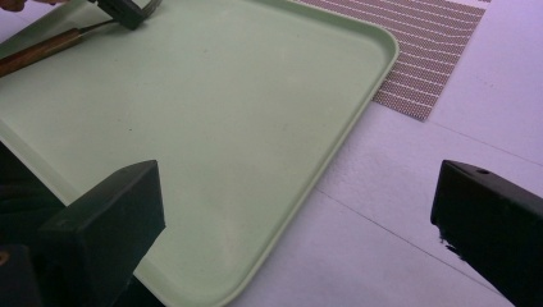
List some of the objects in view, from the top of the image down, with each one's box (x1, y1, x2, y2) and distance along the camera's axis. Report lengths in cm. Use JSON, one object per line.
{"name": "light green tray", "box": [0, 0, 398, 306], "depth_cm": 23.4}
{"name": "brown woven placemat", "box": [298, 0, 490, 120], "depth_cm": 25.0}

